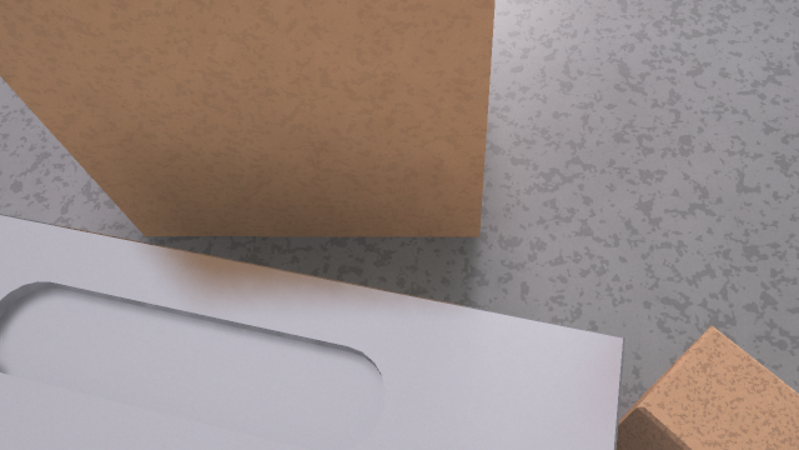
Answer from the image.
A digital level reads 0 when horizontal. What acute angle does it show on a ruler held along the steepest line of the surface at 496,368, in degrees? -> 0°.
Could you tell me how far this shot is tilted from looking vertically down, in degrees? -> 30°.
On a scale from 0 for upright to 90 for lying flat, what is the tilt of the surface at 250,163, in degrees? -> 0°.
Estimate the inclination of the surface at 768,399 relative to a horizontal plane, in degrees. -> 0°.
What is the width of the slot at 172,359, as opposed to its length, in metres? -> 0.020 m.
